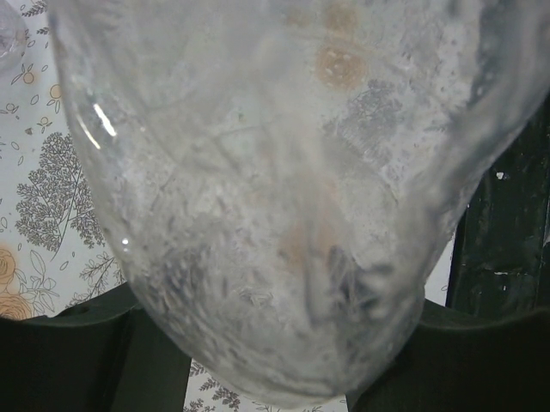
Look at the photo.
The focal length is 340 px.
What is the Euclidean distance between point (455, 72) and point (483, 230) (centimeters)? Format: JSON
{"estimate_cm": 12.6}
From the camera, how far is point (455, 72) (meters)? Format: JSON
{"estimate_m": 0.257}
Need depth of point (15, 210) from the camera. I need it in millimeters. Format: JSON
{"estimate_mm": 257}
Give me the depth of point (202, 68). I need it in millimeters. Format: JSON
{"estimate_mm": 222}
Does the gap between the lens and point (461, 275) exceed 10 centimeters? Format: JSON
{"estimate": true}
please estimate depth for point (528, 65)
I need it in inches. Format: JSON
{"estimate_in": 10.4}
